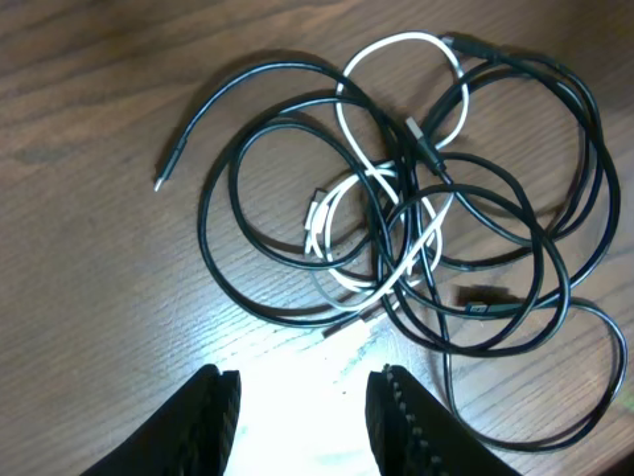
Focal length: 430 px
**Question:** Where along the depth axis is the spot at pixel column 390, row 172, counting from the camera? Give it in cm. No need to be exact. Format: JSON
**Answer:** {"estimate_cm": 26}

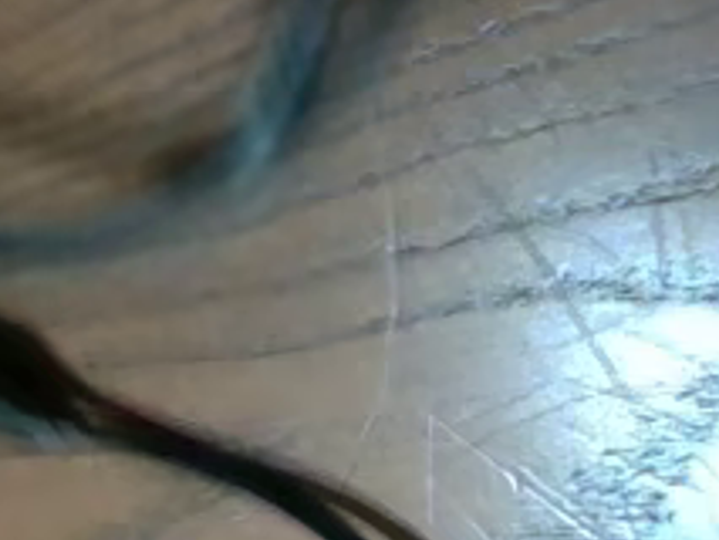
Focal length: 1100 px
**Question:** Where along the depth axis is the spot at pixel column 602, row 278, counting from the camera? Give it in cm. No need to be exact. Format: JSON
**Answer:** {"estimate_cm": 14}

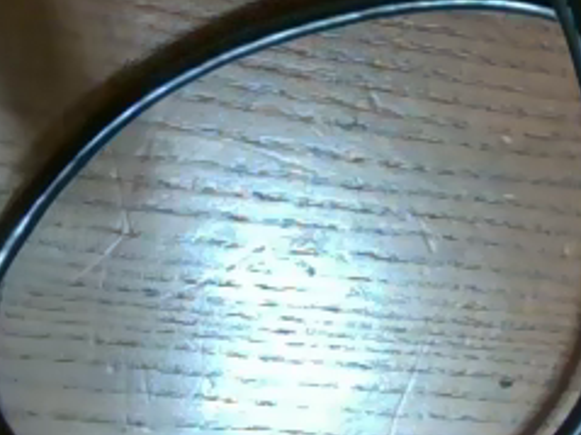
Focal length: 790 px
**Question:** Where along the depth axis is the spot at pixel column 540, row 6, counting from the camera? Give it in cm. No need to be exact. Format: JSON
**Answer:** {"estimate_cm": 11}

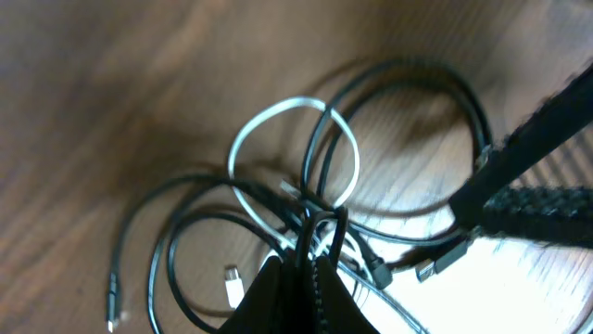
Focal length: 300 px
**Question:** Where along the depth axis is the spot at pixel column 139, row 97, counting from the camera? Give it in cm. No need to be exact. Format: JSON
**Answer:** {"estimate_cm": 19}

